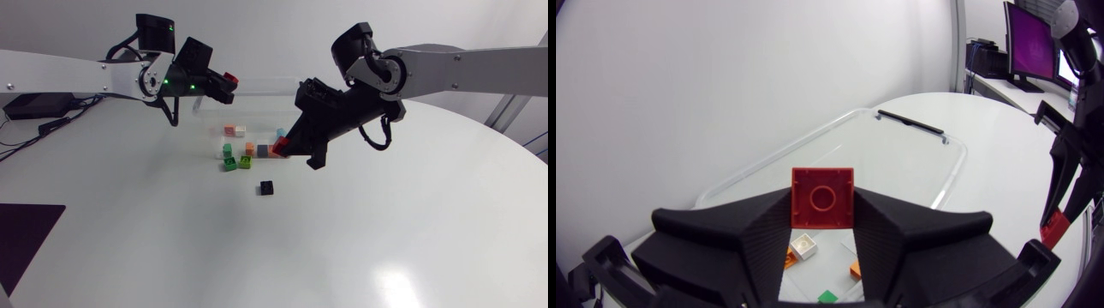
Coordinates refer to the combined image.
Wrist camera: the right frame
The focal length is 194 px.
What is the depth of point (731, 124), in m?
0.424
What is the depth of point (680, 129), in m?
0.344
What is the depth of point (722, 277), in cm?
2.9
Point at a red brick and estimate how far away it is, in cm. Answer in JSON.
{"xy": [824, 198], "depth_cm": 9.6}
